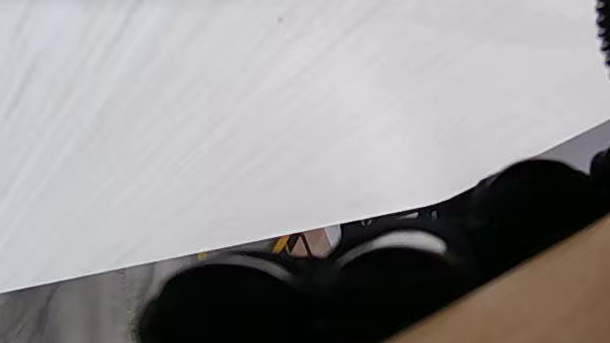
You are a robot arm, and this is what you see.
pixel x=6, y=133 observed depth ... 24.5 centimeters
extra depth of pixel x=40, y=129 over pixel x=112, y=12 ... 6.5 centimeters
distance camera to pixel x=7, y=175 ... 28.7 centimeters
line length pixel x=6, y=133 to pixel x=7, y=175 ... 4.9 centimeters
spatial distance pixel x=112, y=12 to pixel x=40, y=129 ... 8.5 centimeters
